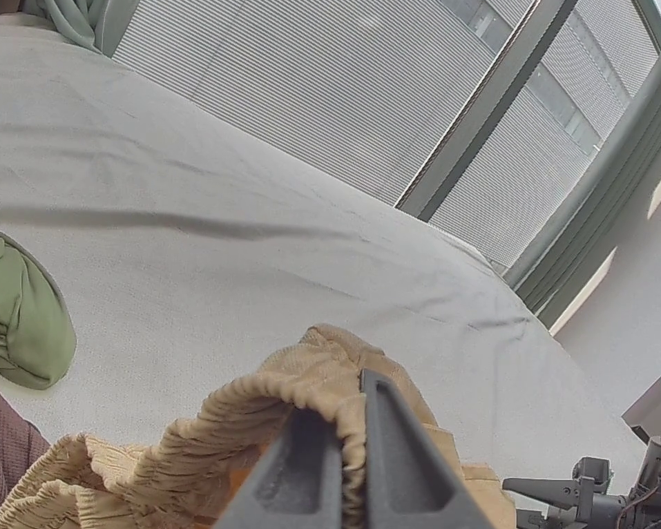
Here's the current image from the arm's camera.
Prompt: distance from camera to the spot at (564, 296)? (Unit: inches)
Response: Approximately 74.0 in.

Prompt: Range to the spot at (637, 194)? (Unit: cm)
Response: The depth is 159.1 cm.

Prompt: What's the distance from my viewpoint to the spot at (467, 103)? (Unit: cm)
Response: Roughly 134.8 cm from the viewpoint.

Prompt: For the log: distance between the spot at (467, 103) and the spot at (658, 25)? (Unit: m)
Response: I'd say 1.394 m.

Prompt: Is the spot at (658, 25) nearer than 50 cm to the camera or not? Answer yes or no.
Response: no

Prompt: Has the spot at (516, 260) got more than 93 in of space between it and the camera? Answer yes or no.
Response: no

